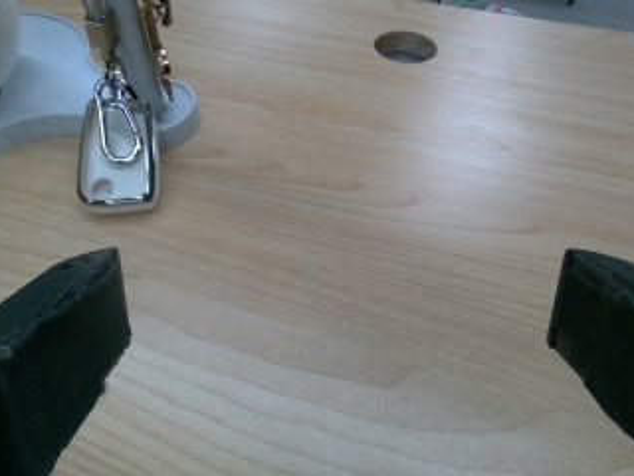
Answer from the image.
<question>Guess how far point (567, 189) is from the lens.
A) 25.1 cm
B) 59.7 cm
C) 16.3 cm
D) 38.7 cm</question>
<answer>A</answer>
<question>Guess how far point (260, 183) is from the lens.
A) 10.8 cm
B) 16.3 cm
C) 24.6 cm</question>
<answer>C</answer>
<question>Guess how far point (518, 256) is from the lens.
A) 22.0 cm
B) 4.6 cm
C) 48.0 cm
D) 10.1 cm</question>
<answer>A</answer>
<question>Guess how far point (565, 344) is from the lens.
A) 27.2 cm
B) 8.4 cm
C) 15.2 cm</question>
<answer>B</answer>
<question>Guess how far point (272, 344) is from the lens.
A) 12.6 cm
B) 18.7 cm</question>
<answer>B</answer>
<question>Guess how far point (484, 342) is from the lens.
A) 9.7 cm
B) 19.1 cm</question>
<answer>B</answer>
